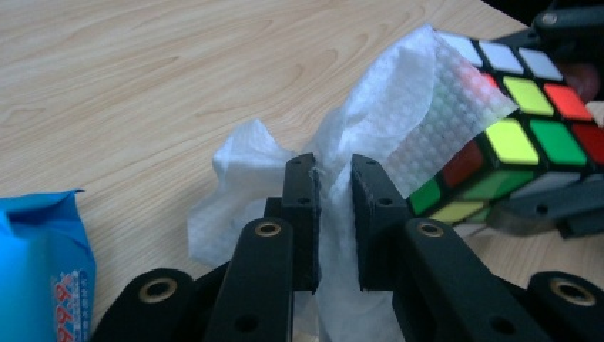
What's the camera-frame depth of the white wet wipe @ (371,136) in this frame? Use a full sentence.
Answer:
From the viewpoint of this photo, the white wet wipe @ (371,136) is 10.1 cm away.
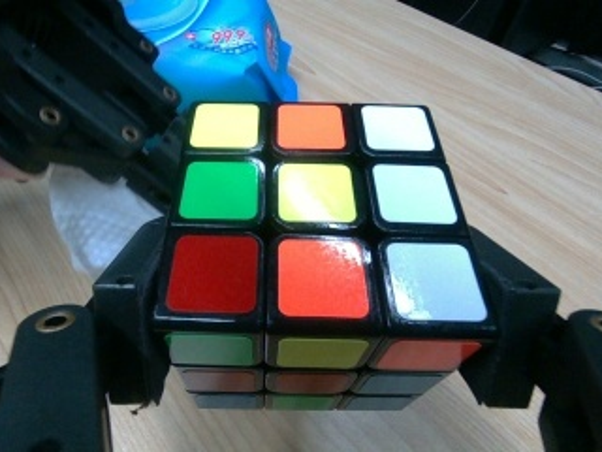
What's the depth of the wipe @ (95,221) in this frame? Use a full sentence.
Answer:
From the viewpoint of this photo, the wipe @ (95,221) is 13.2 cm away.
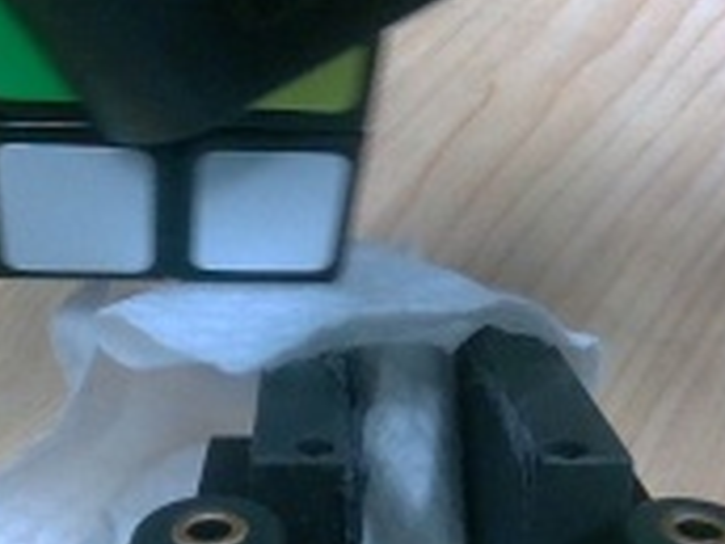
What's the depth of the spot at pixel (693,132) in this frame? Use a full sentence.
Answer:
From the viewpoint of this photo, the spot at pixel (693,132) is 23.9 cm away.
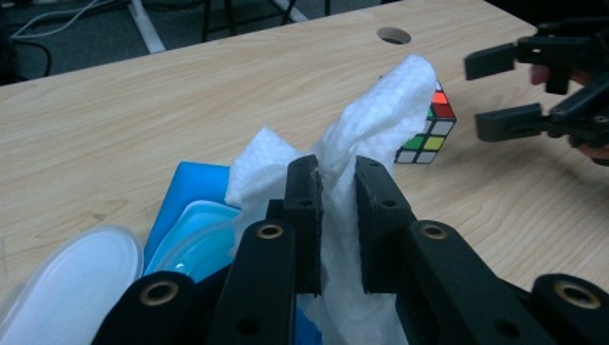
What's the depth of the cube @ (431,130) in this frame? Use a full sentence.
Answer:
From the viewpoint of this photo, the cube @ (431,130) is 25.9 cm away.
